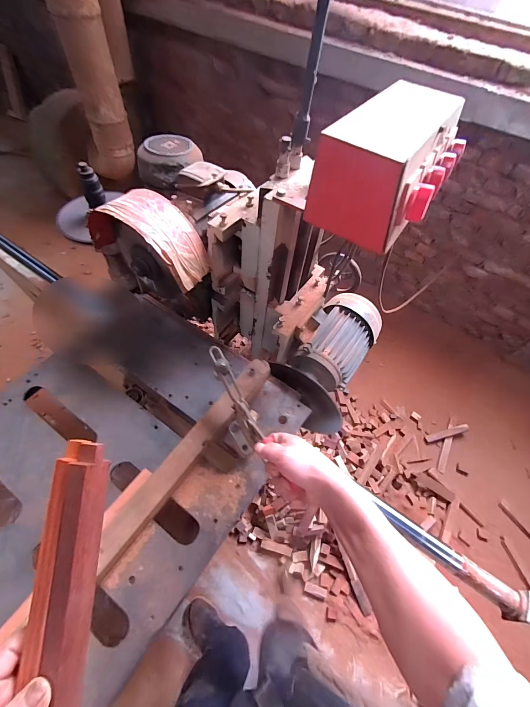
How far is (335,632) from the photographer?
105.0 centimetres

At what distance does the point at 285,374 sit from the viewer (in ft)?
2.262

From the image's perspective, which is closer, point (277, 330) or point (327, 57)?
point (277, 330)

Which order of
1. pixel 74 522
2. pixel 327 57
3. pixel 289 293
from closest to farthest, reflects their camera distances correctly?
pixel 74 522, pixel 289 293, pixel 327 57

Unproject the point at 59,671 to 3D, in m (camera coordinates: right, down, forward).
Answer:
(-0.174, 0.270, 0.265)

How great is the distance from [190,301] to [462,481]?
4.506 feet

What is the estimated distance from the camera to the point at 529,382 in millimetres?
1573

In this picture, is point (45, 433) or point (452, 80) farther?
point (452, 80)

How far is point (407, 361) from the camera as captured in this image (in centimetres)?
159.3

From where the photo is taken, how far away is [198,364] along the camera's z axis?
0.689m

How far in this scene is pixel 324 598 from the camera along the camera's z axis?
3.601ft

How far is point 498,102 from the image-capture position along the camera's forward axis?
3.652ft

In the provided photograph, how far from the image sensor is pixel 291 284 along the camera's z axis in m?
0.773

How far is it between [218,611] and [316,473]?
3.413 feet

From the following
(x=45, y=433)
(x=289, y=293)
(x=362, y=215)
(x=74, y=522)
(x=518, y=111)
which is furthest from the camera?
(x=518, y=111)

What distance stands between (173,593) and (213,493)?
147mm

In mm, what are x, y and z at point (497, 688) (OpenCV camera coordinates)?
(179, 259, 241)

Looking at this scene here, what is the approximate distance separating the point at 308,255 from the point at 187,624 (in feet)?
3.994

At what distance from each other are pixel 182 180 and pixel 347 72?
3.719ft

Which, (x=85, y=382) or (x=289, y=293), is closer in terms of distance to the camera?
(x=85, y=382)

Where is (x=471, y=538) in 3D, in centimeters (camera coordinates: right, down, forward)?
(81.3, 72.7, 122.8)

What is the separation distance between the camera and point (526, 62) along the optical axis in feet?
3.551

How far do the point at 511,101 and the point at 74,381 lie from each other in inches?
64.07
